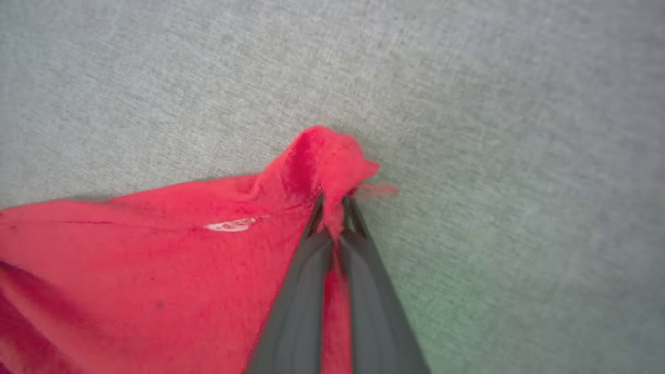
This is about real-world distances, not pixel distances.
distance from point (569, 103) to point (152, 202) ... 6.6 inches
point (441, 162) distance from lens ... 3.7 inches
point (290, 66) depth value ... 3.9 inches
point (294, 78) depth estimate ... 3.9 inches
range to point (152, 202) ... 4.2 inches
